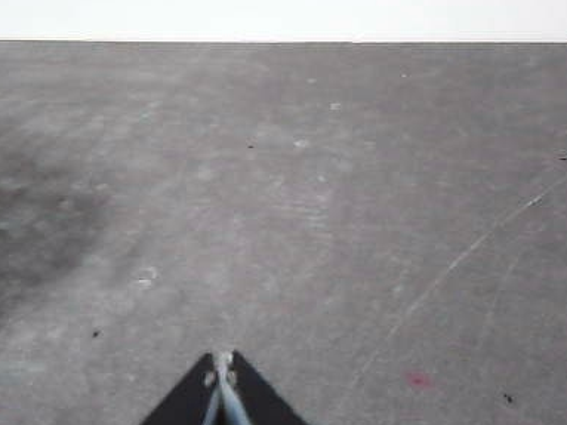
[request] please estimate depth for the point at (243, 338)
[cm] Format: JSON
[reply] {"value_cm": 32.9}
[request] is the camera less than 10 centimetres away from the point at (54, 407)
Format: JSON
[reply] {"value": false}
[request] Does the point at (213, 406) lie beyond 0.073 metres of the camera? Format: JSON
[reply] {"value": true}
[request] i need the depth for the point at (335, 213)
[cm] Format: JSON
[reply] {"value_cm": 43.4}
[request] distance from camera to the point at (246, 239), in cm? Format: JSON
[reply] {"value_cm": 40.9}
